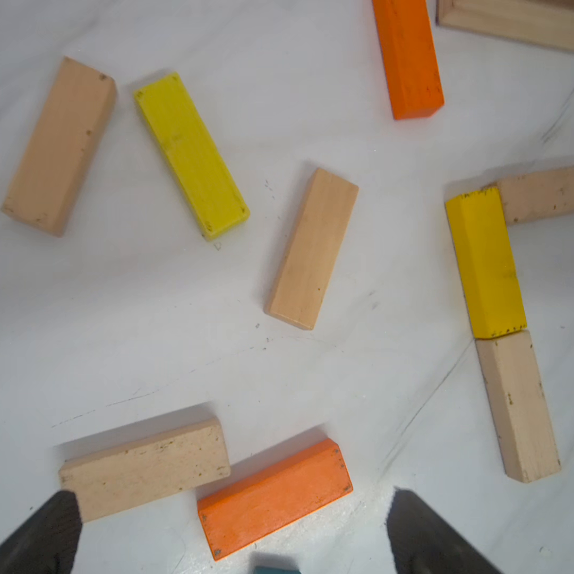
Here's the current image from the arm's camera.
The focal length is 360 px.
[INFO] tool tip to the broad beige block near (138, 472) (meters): 0.116
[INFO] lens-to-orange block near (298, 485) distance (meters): 0.206
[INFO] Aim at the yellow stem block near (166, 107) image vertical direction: up
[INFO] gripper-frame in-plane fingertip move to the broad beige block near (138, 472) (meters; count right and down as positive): [-0.052, 0.073]
